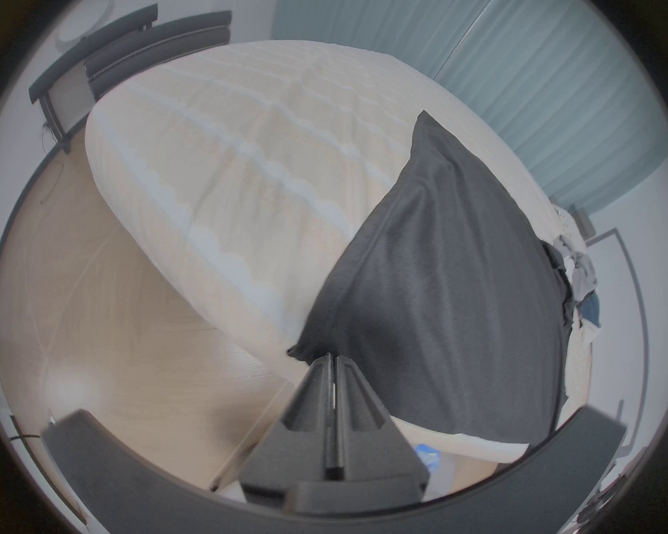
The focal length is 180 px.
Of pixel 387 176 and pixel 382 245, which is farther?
pixel 387 176

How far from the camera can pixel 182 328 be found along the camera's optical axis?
16.25 inches

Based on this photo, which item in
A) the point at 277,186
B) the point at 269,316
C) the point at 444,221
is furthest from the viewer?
the point at 444,221

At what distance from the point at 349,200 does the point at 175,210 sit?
0.130 m

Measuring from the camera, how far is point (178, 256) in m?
0.100

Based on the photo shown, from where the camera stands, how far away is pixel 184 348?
15.62 inches

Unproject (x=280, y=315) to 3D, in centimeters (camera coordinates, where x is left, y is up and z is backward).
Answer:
(3.1, -2.8, -10.2)

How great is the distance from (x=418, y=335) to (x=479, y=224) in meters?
0.168

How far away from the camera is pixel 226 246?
10.3 centimetres

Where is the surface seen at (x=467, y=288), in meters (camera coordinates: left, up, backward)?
(-0.120, -0.019, -0.140)

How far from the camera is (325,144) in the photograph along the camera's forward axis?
0.157 meters

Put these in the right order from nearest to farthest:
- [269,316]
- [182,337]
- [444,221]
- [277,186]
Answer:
[269,316] → [277,186] → [444,221] → [182,337]

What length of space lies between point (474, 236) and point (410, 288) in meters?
0.122

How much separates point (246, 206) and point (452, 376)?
0.198 metres

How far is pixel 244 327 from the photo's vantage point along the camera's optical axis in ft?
0.336

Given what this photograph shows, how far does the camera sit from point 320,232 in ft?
0.406

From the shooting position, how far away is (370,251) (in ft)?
0.409

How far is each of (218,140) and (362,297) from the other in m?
0.177

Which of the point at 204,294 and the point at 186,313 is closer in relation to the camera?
the point at 204,294

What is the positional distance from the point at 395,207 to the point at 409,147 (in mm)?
129

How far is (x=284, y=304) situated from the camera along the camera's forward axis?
0.340 ft

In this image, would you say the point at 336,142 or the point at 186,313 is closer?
the point at 336,142

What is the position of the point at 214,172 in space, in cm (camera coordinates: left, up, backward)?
(9.1, 7.1, -11.3)
